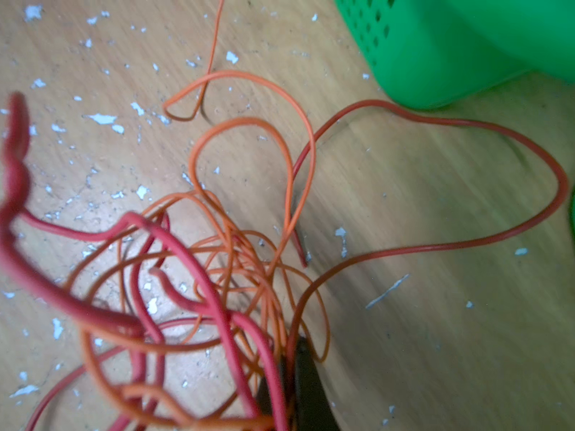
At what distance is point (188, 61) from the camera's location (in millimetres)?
144

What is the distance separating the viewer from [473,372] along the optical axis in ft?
0.468

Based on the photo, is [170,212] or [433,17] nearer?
[433,17]

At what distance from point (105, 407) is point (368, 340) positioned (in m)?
0.148

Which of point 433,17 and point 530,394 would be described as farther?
point 530,394

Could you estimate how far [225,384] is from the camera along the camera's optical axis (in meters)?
0.134

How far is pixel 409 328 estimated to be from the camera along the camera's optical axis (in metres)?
0.142

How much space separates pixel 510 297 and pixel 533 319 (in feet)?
0.062

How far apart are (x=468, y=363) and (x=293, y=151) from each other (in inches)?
6.15

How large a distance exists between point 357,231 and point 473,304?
0.081 m

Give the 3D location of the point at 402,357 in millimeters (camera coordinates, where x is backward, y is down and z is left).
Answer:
(-141, 77, -66)

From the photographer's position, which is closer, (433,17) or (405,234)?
(433,17)

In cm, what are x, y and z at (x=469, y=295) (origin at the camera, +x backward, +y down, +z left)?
(-14.5, 4.5, -10.9)

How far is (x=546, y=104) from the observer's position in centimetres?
15.5

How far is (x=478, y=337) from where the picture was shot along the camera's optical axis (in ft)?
0.473

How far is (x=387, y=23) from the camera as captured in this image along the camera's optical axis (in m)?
0.102

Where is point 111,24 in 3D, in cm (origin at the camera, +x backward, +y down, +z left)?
(-14.2, -10.7, 10.5)

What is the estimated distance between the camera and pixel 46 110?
13.7 centimetres

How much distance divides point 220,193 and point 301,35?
105 millimetres

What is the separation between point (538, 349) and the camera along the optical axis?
0.478 feet

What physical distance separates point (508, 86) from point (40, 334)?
30.9cm
